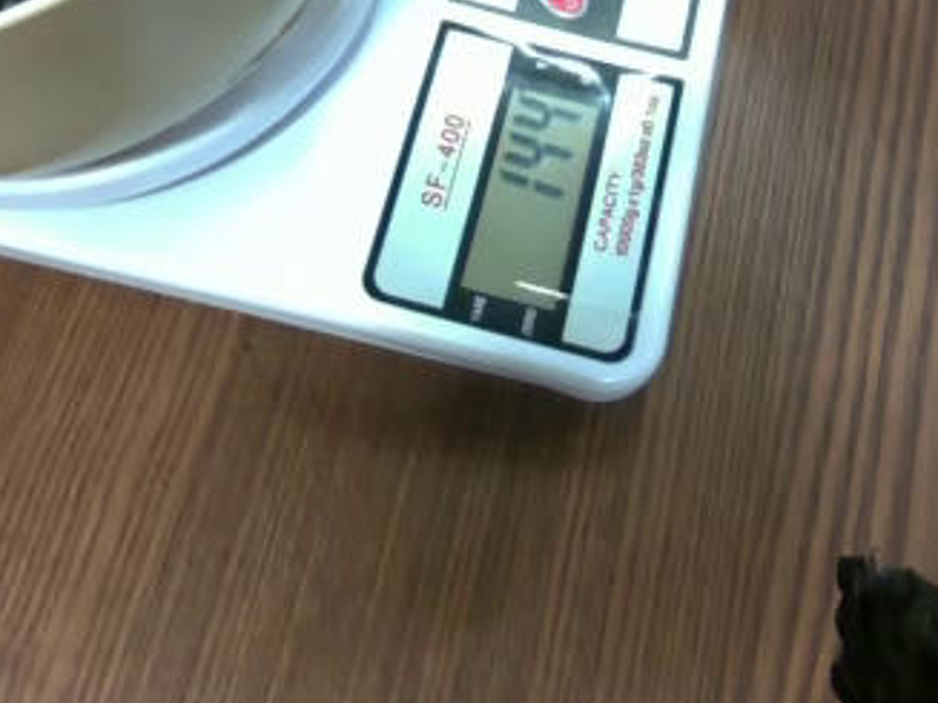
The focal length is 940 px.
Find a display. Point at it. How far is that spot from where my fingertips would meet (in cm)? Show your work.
Where the fingertips would meet: pixel (418, 608), depth ≈ 9.5 cm
Display: pixel (552, 119), depth ≈ 20.4 cm
Forward = object depth - fingertip depth = 20.4 - 9.5 = 10.9 cm
Right of the fingertips ≈ 2.8 cm
Down from the fingertips ≈ -6.9 cm
Straight-line distance = √(forward² + right² + down²) = √(10.9² + 2.8² + (-6.9)²) = 13.2 cm
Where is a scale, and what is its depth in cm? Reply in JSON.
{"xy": [417, 199], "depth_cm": 19.7}
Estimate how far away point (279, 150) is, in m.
0.20
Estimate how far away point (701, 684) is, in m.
0.18
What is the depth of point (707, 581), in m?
0.19
